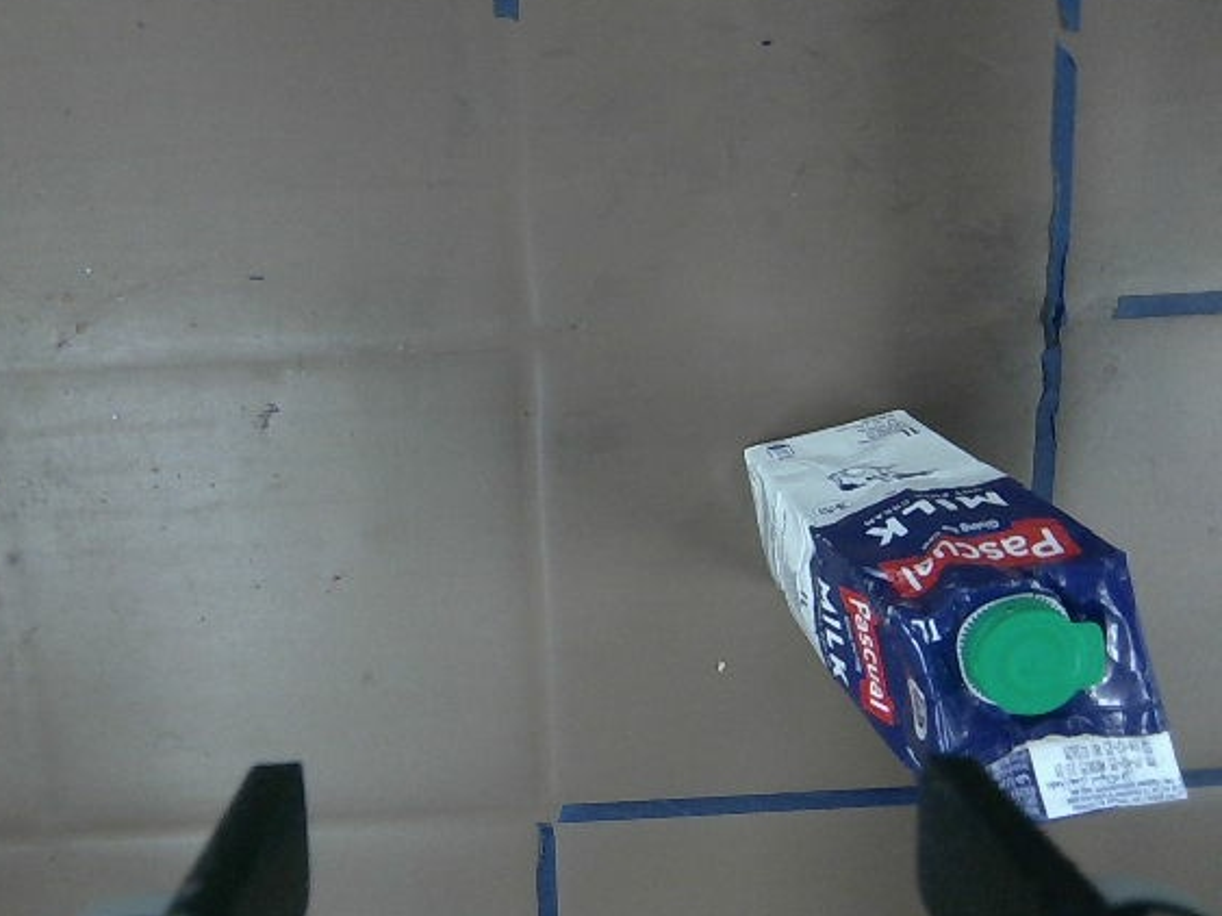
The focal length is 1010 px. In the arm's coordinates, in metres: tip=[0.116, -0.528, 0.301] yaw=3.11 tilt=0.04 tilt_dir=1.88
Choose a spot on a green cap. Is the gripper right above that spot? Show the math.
Green cap: at (1027, 658)
Going straight down, the gripper lands at: (551, 448)
Error right in the picture ≈ 0.125 m
Error up in the picture ≈ -0.027 m
Picture right, in the arm's axes = (cos(yaw), sin(yaw)) = (cos(3.11), sin(3.11)) = (-1.000, 0.032)
Picture up, in the arm's axes = (-sin(yaw), cos(yaw)) = (-0.032, -1.000)
Move = error right × picture right + error up × picture up = 0.125 × (-1.000, 0.032) + (-0.027) × (-0.032, -1.000) = (-0.124, 0.031) m
Goal = tip + move = (0.116, -0.528) + (-0.124, 0.031) = (-0.008, -0.497) m
Length of the move = √((-0.124)² + 0.031²) = 0.128 m
Lined up (within 0.02 m)? 0.128 ≥ 0.02, so no
